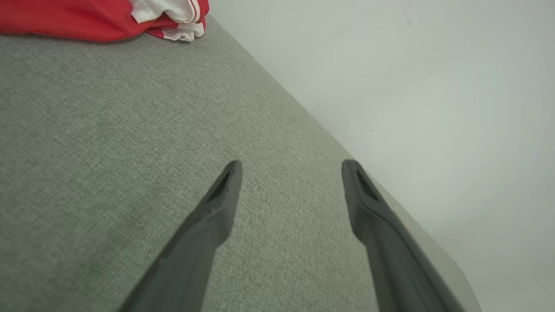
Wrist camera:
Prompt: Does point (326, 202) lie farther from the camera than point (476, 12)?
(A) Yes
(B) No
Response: B

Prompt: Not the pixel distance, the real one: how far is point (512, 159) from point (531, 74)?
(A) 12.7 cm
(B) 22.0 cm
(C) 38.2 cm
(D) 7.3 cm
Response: B

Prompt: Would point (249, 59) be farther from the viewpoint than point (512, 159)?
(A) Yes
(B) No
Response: B

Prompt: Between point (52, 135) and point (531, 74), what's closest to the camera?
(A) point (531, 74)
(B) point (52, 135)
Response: B

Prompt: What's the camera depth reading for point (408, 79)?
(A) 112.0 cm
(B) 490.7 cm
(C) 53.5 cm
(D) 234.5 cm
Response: C

